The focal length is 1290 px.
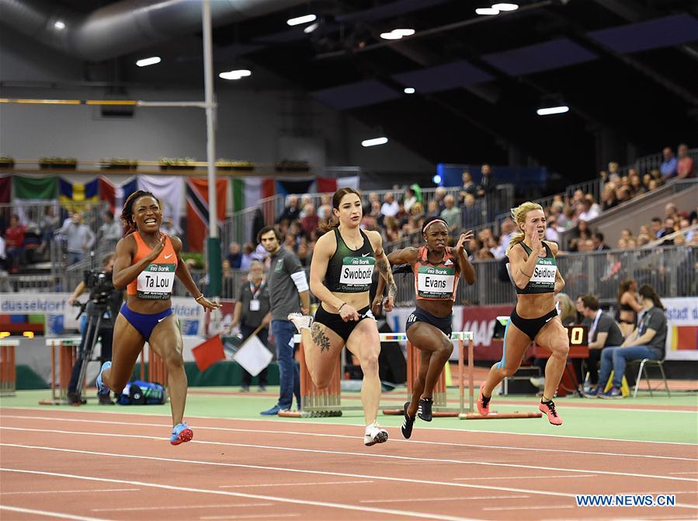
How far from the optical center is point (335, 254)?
11.5 m

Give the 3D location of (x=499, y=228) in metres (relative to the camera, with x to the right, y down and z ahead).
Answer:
(4.05, -0.87, 34.78)

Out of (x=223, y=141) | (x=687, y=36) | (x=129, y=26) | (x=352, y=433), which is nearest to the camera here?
(x=352, y=433)

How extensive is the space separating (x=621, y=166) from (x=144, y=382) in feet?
92.8

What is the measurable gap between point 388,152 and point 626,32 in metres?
17.4

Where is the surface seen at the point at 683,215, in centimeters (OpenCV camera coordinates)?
(782, -106, 3022)

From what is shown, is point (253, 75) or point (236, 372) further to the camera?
point (253, 75)

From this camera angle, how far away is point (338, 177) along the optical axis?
49469mm

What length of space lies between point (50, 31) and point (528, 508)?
40842mm

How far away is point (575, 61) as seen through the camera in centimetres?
4034

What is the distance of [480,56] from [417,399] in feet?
102

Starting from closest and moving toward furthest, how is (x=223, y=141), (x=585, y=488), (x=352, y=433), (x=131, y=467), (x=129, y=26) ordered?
(x=585, y=488), (x=131, y=467), (x=352, y=433), (x=129, y=26), (x=223, y=141)

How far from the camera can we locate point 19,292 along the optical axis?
96.7 ft

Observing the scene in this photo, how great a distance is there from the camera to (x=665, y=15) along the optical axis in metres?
36.0

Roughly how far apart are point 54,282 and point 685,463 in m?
23.0

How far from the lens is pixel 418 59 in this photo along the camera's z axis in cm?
4466

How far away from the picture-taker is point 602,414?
16812 millimetres

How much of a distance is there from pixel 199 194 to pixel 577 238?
20.5 metres

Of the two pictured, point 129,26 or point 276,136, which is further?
point 276,136

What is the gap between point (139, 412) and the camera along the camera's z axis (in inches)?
732

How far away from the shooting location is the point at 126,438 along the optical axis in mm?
13859

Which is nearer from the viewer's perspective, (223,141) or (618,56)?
(618,56)

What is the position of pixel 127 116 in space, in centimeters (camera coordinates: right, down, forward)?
(-844, -550, 4938)
